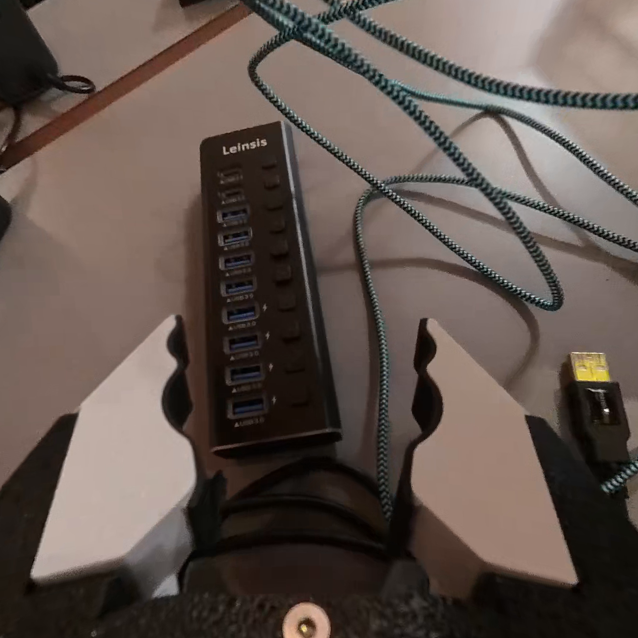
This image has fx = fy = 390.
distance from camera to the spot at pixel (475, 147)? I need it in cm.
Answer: That's 22.4 cm.
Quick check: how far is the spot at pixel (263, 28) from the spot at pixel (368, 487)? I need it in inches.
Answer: About 12.4 in.
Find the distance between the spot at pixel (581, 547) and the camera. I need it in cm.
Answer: 6.2 cm.
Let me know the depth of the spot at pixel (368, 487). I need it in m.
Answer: Its depth is about 0.146 m.
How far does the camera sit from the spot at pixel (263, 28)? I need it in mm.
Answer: Close to 300 mm.
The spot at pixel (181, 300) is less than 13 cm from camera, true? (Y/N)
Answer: N.
